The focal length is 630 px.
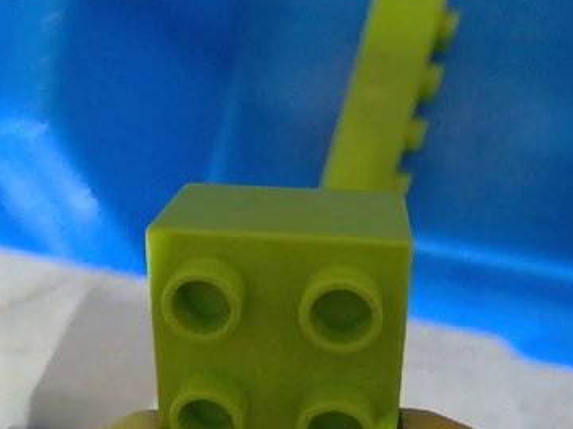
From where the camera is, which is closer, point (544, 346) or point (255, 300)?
point (255, 300)

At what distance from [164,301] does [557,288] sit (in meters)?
0.121

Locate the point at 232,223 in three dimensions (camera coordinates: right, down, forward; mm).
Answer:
(-7, 1, 78)

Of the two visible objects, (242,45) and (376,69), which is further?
(242,45)

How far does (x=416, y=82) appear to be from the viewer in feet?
0.578

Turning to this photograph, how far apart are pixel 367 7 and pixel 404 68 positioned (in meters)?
0.042

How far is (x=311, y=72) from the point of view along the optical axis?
0.693ft

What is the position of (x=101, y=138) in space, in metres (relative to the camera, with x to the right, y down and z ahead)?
(-0.039, -0.016, 0.130)

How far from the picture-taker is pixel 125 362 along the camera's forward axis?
0.230 metres

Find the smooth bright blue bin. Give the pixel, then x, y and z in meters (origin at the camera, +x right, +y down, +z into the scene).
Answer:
(88,21), at (-0.037, -0.037, 0.118)

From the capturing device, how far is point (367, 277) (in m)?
0.075

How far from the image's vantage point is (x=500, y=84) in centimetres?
20.2

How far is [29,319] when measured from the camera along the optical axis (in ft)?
0.774

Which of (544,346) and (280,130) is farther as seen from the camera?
(280,130)

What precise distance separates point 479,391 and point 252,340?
0.155 metres

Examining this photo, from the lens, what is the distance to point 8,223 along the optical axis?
0.174 metres

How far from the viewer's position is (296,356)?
0.259ft

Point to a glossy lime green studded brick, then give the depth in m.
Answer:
(276, 340), 0.078 m

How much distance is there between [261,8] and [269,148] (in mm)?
47
